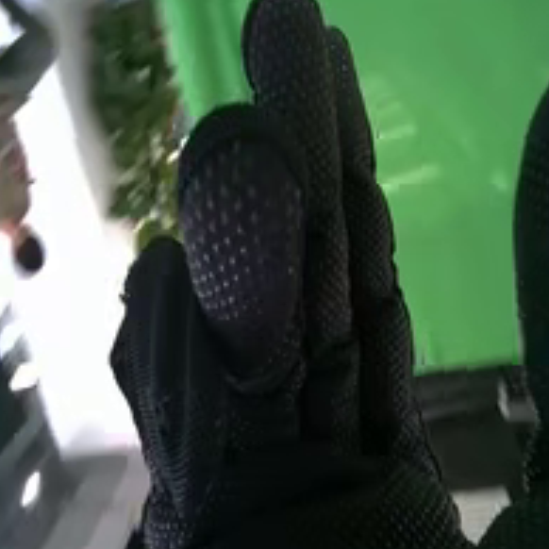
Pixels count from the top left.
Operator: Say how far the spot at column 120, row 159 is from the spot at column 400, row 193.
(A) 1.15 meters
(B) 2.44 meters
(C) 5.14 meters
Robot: B
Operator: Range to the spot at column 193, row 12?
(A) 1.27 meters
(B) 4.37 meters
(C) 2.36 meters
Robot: A
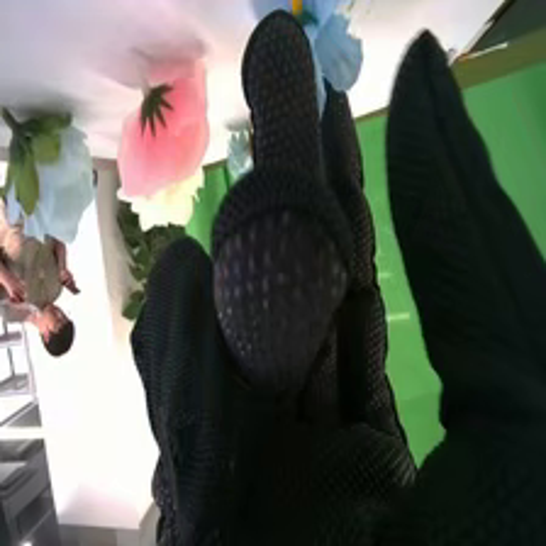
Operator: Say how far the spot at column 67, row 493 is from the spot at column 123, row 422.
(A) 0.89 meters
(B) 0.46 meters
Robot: A
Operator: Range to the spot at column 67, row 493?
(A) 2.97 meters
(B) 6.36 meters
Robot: A
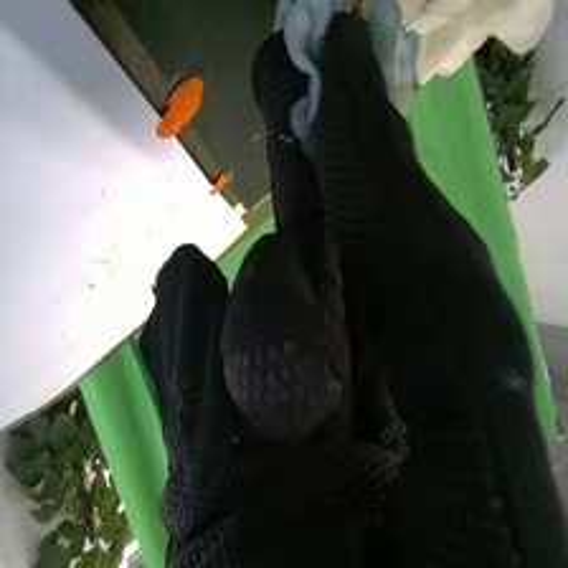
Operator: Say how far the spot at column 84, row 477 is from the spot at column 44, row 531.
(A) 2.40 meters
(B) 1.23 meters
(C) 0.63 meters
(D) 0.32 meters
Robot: D
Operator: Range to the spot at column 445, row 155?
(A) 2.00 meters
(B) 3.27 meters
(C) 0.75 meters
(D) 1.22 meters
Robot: D
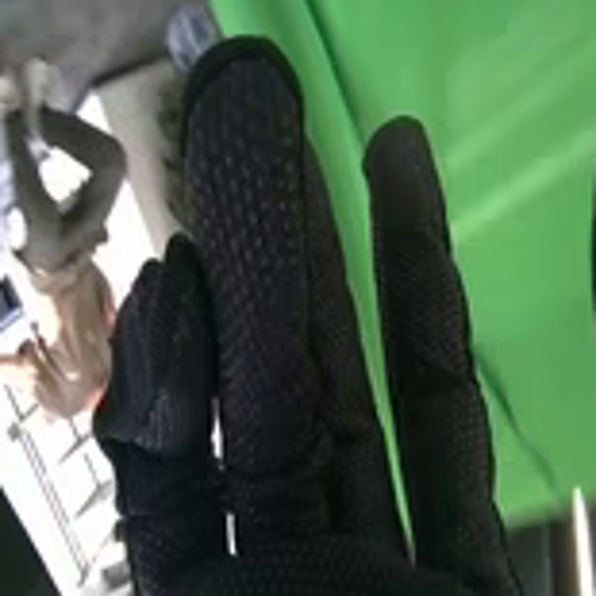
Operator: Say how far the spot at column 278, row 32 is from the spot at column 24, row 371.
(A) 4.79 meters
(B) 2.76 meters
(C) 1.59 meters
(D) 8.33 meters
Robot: C
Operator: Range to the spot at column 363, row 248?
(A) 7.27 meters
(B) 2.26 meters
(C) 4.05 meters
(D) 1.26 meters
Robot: D
